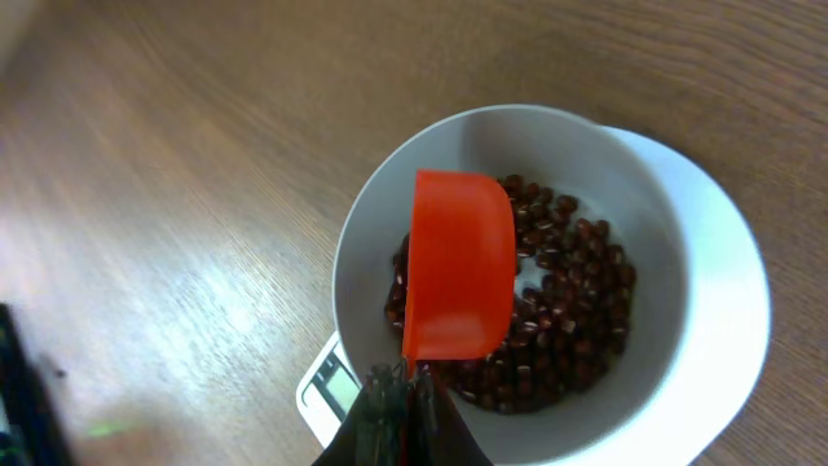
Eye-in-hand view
- what is distance of the scale at pixel 329,386 to the camera
[1] 23.6 cm
[2] 13.1 cm
- 1
- What's the physical length of the orange scoop?
[1] 20.0 cm
[2] 10.1 cm
[3] 5.1 cm
[4] 39.8 cm
- 3
- Width of the orange scoop please.
[1] 1.7 cm
[2] 2.8 cm
- 2
- Depth of the orange scoop from the viewer?
[1] 10.8 cm
[2] 21.9 cm
[3] 5.4 cm
- 1
